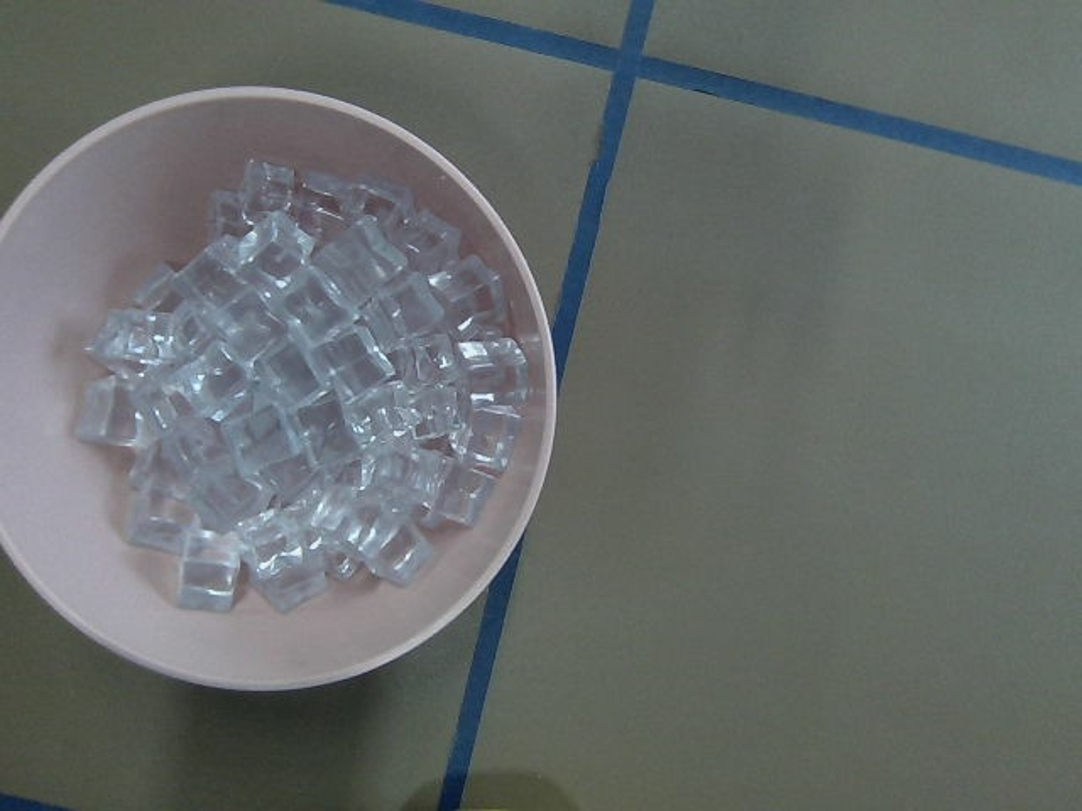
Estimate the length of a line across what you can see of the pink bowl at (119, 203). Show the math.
Physical span ≈ 20.0 cm
Opposite edges: (278, 90), (278, 688)
Span in pixels = 688 − 90 = 598 px
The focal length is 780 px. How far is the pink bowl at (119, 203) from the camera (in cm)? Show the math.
Distance from the camera = focal length × physical span ÷ span in pixels = 780 × 20.0 ÷ 598 = 26.1 cm
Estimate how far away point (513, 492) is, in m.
0.29
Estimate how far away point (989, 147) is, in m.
0.35
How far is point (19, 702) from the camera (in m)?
0.36
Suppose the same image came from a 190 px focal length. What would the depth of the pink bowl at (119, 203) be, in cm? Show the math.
Distance from the camera = focal length × physical span ÷ span in pixels = 190 × 20.0 ÷ 598 = 6.4 cm
